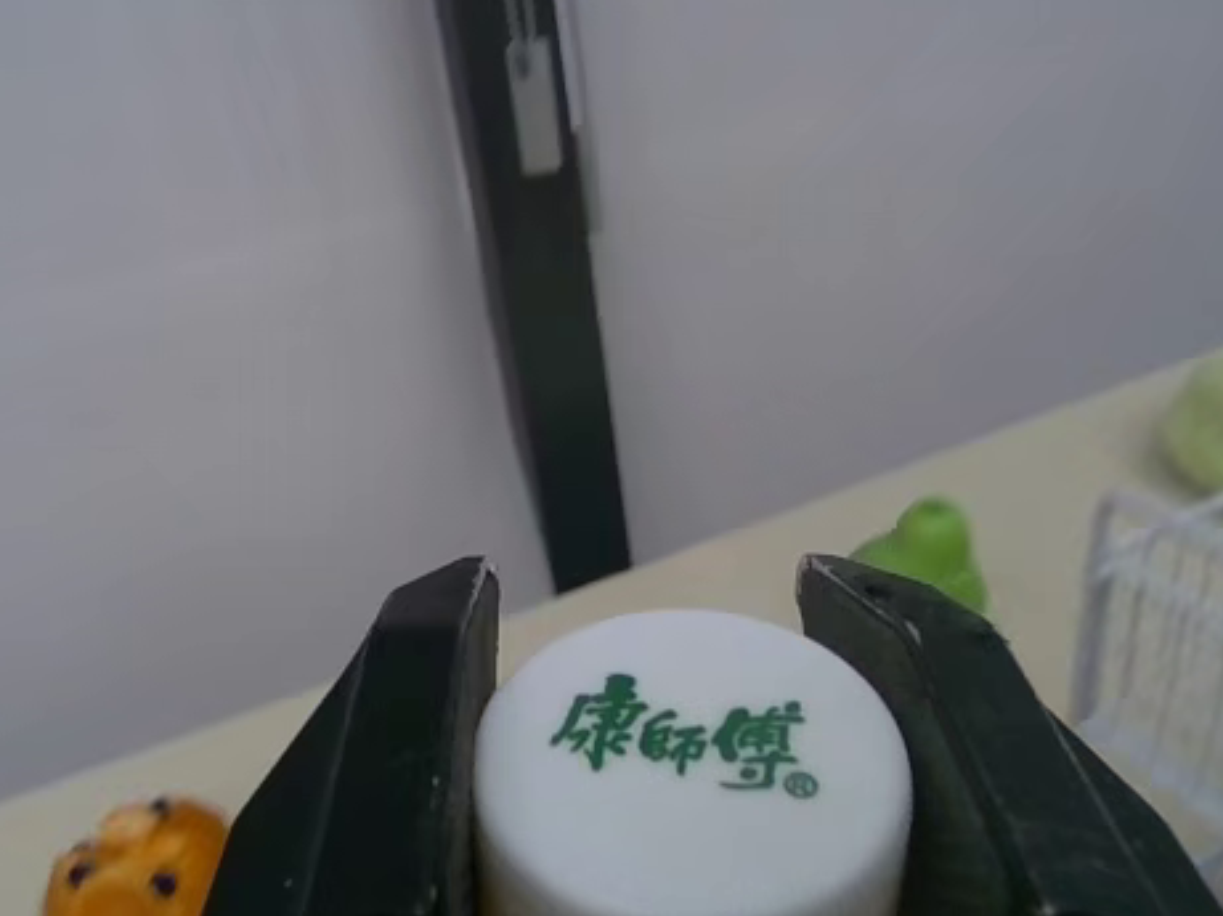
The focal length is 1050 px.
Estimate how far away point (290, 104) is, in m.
0.622
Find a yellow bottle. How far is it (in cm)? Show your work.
Location: (696, 779)
Endpoints: (481, 866), (900, 866)
Size in the image = 900 − 481 = 419 px
Actual size ≈ 2.8 cm
Depth = focal length × actual size ÷ size in the image = 1050 × 2.8 ÷ 419 = 7.0 cm
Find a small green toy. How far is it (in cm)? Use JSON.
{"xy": [924, 550], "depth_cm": 50.8}
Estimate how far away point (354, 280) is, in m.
0.679
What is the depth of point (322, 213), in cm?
65.4
